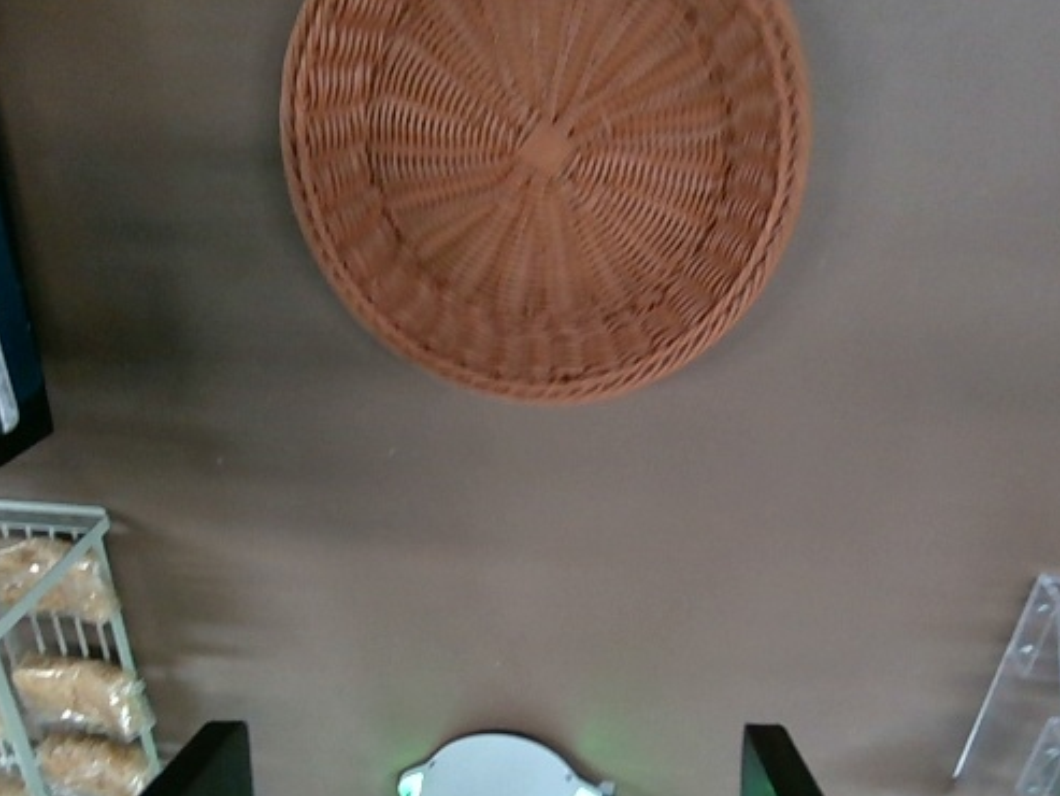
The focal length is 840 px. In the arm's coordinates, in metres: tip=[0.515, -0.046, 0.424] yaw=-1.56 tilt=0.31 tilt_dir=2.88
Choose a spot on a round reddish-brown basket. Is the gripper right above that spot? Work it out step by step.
Round reddish-brown basket: at (547, 136)
Going straight down, the gripper lands at: (595, 260)
Gap right in the image ≈ -0.029 m
Gap up in the image ≈ 0.074 m
Image right, in the arm's axes = (cos(yaw), sin(yaw)) = (cos(-1.56), sin(-1.56)) = (0.011, -1.000)
Image up, in the arm's axes = (-sin(yaw), cos(yaw)) = (1.000, 0.011)
Move = gap right · image right + gap up · image up = -0.029 · (0.011, -1.000) + 0.074 · (1.000, 0.011) = (0.074, 0.030) m
Target = tip + move = (0.515, -0.046) + (0.074, 0.030) = (0.589, -0.016) m
Distance to move = √(0.074² + 0.030²) = 0.080 m
Lined up (within 0.02 m)? 0.080 ≥ 0.02, so no
